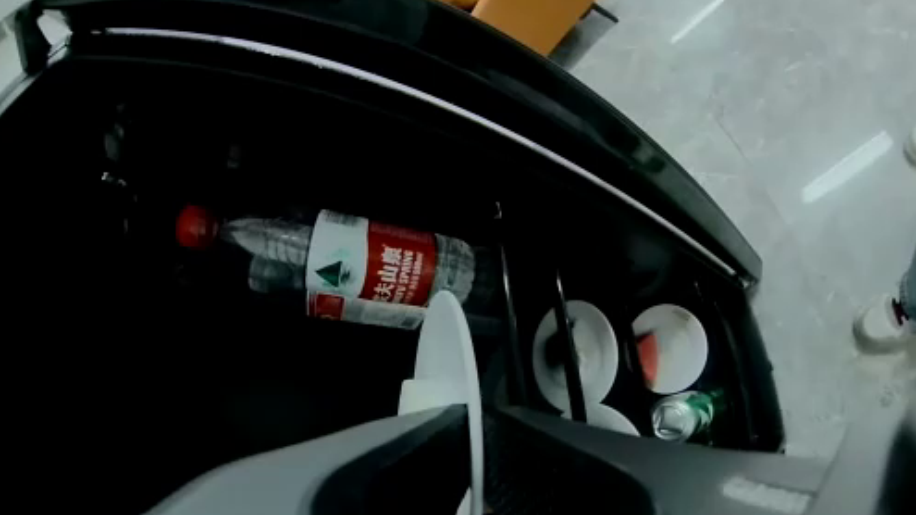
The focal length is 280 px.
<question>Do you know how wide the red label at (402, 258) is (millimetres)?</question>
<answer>approximately 48 mm</answer>
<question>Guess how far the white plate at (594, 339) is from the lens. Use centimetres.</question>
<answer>approximately 34.9 cm</answer>
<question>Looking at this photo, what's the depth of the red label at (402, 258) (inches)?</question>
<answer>approximately 7.8 in</answer>
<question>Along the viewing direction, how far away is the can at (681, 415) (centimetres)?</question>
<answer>approximately 28.0 cm</answer>
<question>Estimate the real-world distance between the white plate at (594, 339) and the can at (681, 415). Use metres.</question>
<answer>approximately 0.156 m</answer>
